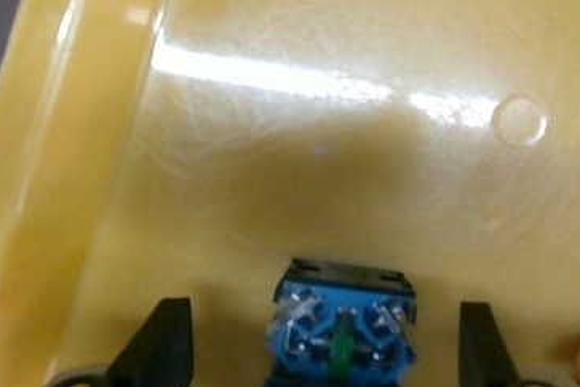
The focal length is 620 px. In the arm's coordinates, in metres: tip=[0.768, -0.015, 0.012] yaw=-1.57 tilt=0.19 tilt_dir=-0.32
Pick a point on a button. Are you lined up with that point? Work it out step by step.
Button: at (339, 367)
Spot straight below the gripper: (329, 330)
Gap right in the image ≈ 0.002 m
Gap up in the image ≈ -0.005 m
Image right, in the arm's axes = (cos(yaw), sin(yaw)) = (cos(-1.57), sin(-1.57)) = (0.001, -1.000)
Image up, in the arm's axes = (-sin(yaw), cos(yaw)) = (1.000, 0.001)
Move = gap right · image right + gap up · image up = 0.002 · (0.001, -1.000) + (-0.005) · (1.000, 0.001) = (-0.005, -0.002) m
Target = tip + move = (0.768, -0.015) + (-0.005, -0.002) = (0.763, -0.017) m
Distance to move = √((-0.005)² + (-0.002)²) = 0.005 m
Lined up (within 0.02 m)? 0.005 < 0.02, so yes
